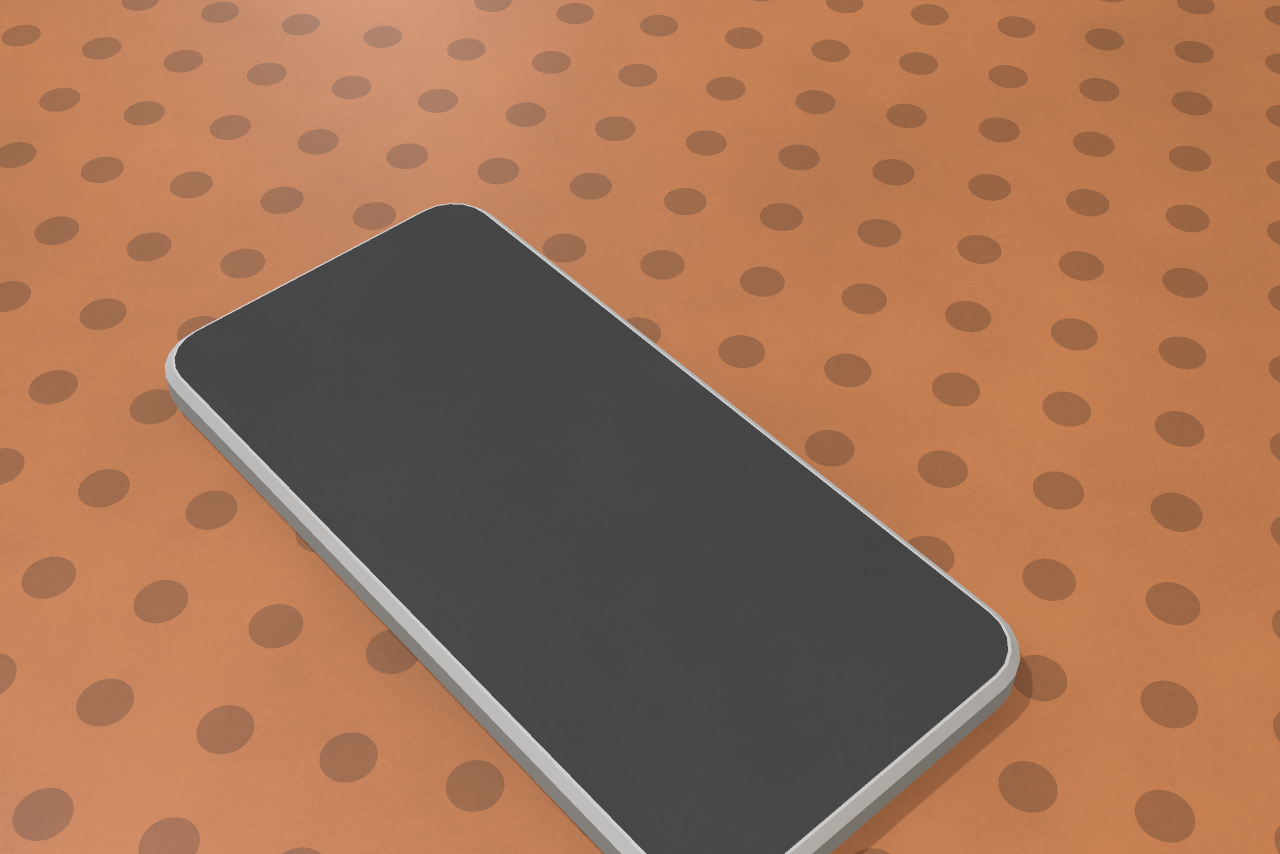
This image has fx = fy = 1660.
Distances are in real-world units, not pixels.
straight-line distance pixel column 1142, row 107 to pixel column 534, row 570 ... 7 inches
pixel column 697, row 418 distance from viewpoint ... 11 inches
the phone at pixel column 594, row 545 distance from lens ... 10 inches
